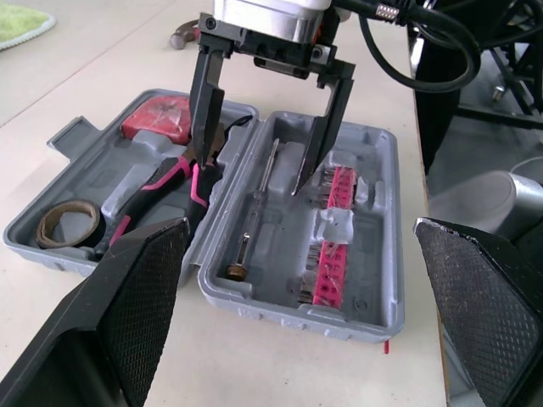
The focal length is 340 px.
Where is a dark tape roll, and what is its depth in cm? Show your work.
Location: (91, 237)
Edge pixels: (39, 224), (104, 222)
Span in pixels = sqrt((104 - 39)^2 + (224 - 222)^2) = 65 px
Real span ≈ 4.1 cm
Depth = focal length * real span / span in pixels = 340 * 4.1 / 65 = 21.4 cm
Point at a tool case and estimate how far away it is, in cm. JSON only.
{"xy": [110, 165], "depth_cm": 27.2}
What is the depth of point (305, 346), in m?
0.191
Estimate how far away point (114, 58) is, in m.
0.412
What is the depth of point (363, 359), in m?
0.189
